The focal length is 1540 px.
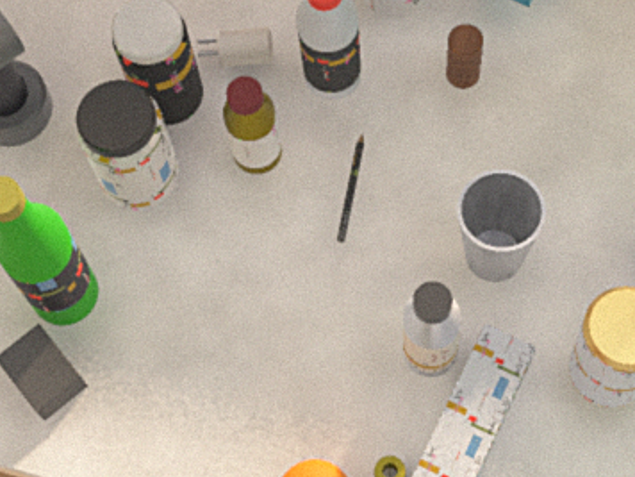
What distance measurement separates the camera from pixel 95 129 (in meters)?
1.244

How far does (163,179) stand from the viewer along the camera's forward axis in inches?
51.93

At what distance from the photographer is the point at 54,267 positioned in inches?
47.33

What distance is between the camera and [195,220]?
1350mm

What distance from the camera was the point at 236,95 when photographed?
125.4 centimetres

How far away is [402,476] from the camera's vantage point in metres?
1.242

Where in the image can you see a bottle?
[329,38]

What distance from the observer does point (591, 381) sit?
1227 millimetres
